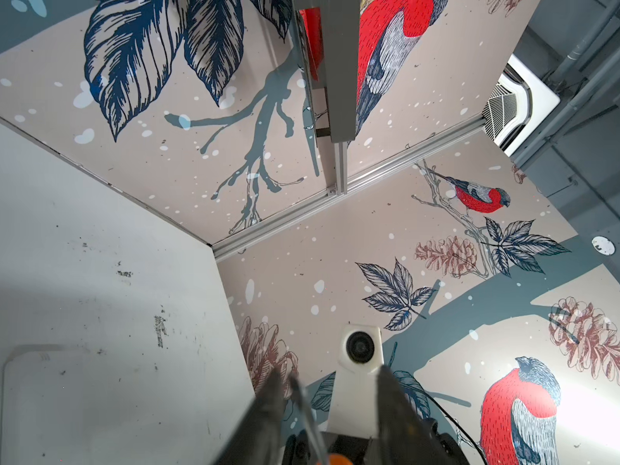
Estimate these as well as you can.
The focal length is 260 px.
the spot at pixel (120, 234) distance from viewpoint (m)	0.417
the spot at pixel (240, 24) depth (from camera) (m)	0.365
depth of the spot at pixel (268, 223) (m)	0.818
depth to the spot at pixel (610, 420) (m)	0.556
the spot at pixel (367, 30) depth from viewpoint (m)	0.439
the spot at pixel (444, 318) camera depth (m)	0.671
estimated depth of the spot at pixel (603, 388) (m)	0.572
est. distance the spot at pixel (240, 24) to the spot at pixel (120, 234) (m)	0.335
